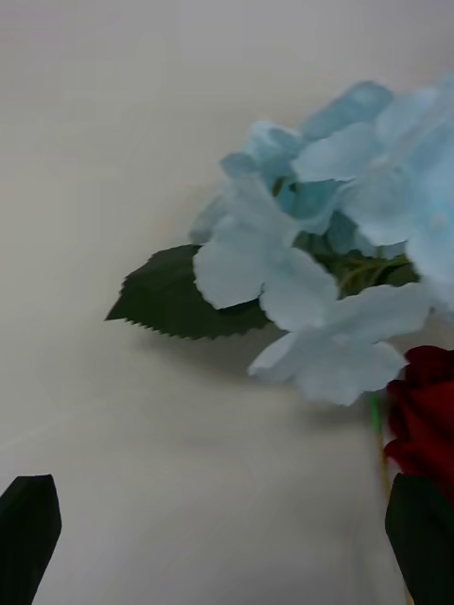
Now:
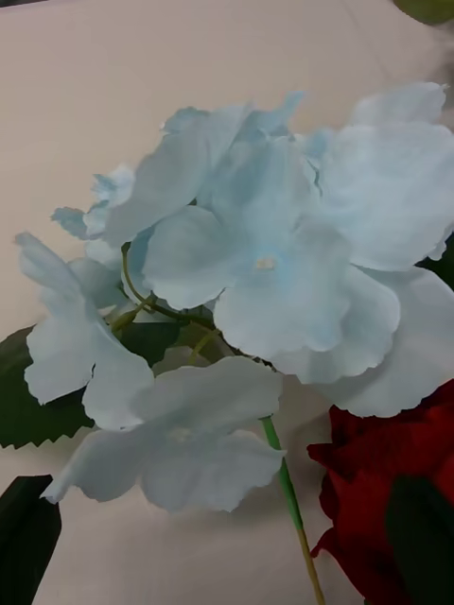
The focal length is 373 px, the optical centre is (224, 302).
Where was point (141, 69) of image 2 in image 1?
[263, 22]
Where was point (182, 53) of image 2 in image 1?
[302, 9]
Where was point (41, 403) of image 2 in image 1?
[216, 308]
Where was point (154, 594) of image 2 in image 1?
[254, 470]
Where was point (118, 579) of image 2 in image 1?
[227, 456]
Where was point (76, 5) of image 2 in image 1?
out of view
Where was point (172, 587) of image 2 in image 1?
[268, 467]
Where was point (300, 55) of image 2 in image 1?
[414, 21]
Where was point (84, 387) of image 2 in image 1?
[256, 299]
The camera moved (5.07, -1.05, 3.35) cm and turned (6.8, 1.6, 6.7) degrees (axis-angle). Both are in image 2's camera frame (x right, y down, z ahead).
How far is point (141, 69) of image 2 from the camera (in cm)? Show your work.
Same point in image 1: (263, 22)
Lens distortion: too large to triangulate
Depth ≈ 23.1 cm
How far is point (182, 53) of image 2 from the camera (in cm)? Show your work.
Same point in image 1: (302, 9)
Lens distortion: too large to triangulate
Depth ≈ 23.7 cm
